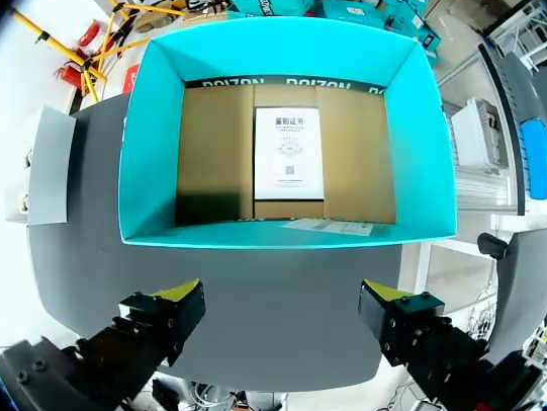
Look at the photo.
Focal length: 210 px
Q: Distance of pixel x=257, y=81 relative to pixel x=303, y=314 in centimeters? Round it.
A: 43 cm
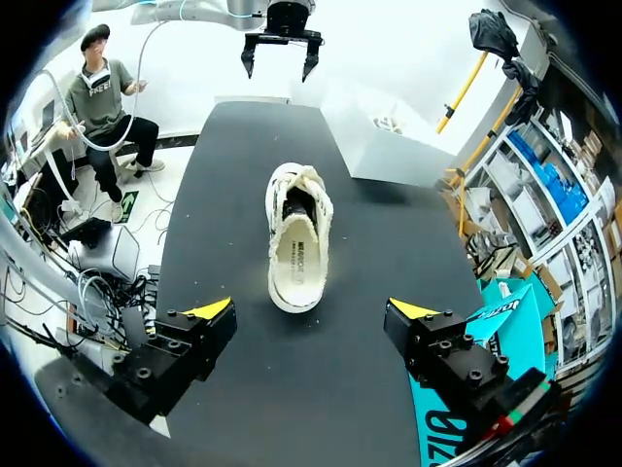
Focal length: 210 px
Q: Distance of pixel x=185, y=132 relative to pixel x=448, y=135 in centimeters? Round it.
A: 238 cm
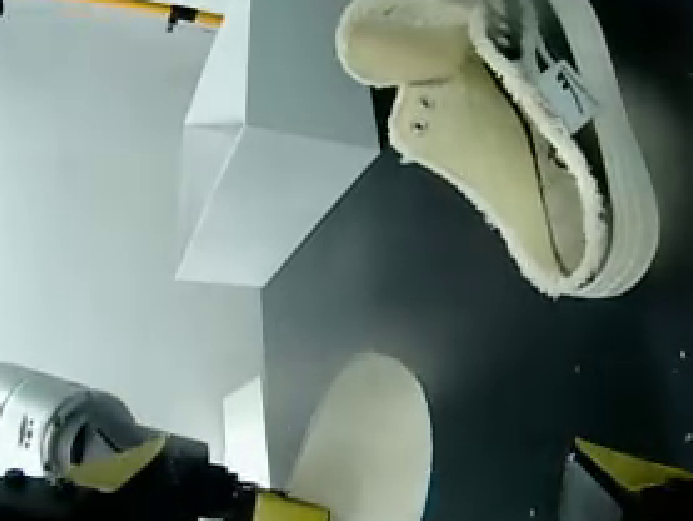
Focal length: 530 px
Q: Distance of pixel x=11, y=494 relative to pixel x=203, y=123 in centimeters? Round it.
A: 86 cm
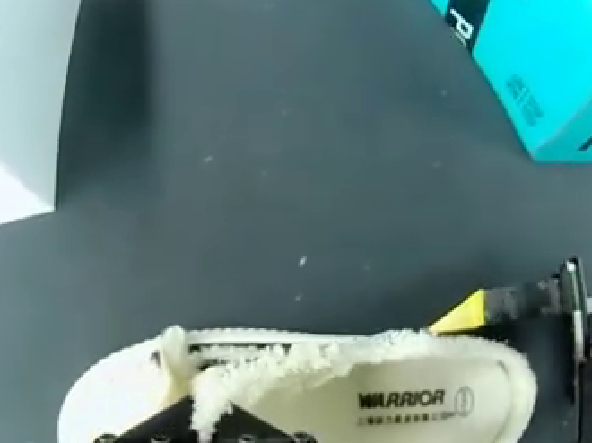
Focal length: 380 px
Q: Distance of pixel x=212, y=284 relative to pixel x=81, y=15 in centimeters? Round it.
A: 33 cm
